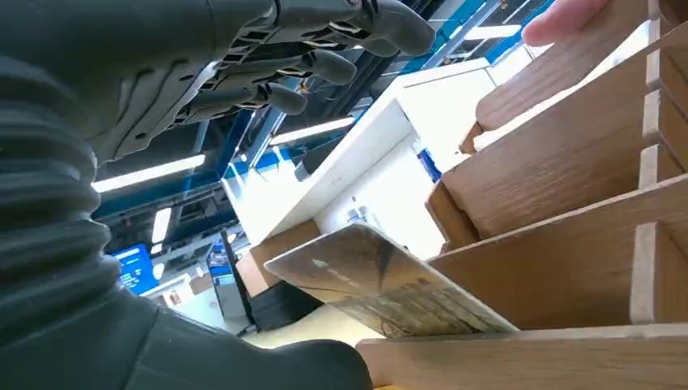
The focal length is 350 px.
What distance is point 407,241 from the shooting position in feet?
2.512

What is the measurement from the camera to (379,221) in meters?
0.803

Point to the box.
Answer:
(568, 204)

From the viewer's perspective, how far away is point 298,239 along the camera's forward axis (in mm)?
980

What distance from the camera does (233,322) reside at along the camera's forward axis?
1.328 meters

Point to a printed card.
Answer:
[381, 279]

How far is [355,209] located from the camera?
841mm

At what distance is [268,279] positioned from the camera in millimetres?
942
